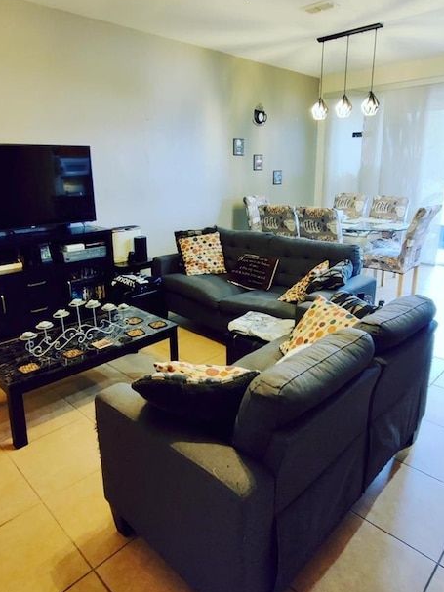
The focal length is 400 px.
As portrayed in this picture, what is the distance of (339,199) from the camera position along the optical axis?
5.67 metres

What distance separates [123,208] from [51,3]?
1.85 m

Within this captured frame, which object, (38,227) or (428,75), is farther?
(428,75)

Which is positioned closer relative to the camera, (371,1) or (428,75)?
(371,1)

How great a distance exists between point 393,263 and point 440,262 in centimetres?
230

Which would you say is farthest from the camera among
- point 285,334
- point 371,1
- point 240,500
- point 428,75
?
point 428,75

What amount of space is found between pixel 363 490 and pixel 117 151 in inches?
139

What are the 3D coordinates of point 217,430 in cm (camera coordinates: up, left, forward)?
(-43, 2, 134)

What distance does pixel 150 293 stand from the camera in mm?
3733

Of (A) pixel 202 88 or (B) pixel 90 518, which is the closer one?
(B) pixel 90 518

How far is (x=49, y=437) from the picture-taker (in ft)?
7.45

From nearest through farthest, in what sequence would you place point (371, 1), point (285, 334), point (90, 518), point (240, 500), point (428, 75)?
point (240, 500) < point (90, 518) < point (285, 334) < point (371, 1) < point (428, 75)

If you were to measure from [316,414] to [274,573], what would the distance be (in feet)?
1.56

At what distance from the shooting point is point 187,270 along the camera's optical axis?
3.83m

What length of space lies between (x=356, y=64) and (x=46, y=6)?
13.7 ft

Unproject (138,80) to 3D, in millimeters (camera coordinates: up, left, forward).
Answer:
(2210, 860, 3906)

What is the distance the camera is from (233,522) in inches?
44.2

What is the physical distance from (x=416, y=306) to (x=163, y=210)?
10.6 feet

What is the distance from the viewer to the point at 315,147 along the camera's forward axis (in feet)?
21.1

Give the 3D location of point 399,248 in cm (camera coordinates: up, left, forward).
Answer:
(58, -209, 475)

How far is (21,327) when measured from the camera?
10.9 ft

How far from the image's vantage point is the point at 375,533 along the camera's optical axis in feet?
5.67

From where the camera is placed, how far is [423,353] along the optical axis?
1.94 metres
